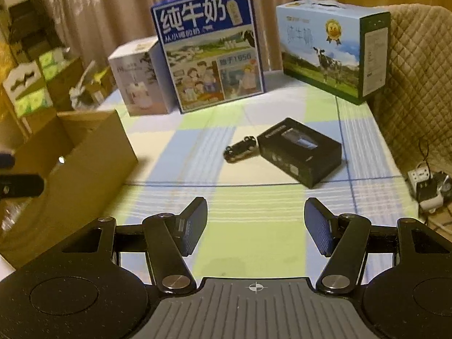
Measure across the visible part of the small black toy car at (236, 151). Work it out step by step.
Actual size ≈ 6.7 cm
Edges: (224, 158), (256, 141)
Size in pixels = √((256 - 224)² + (158 - 141)²) = 36 px
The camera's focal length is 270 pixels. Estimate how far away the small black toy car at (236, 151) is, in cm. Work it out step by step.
Distance from the camera = focal length × actual size / size in pixels = 270 × 6.7 / 36 = 50.2 cm
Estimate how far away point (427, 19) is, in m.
0.60
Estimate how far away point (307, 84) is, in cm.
70.7
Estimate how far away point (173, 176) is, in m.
0.49
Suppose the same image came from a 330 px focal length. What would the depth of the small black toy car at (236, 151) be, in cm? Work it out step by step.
Distance from the camera = focal length × actual size / size in pixels = 330 × 6.7 / 36 = 61.4 cm
